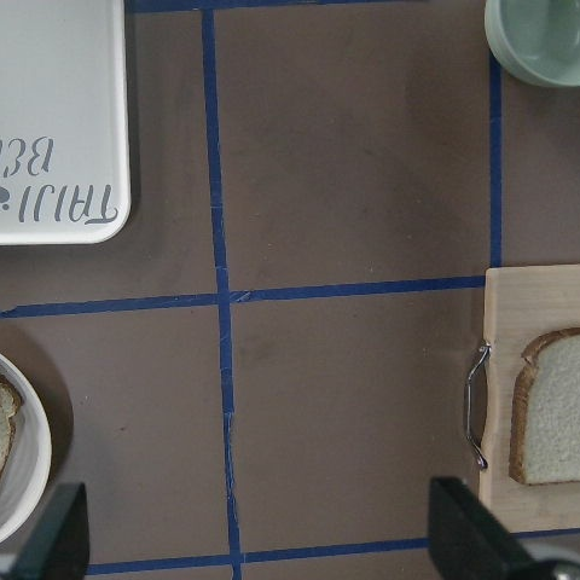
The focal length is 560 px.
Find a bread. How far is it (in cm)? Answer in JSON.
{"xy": [555, 389], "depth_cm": 47.2}
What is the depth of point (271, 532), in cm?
50.3
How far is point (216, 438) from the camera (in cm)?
48.9
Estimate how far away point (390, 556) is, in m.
0.51
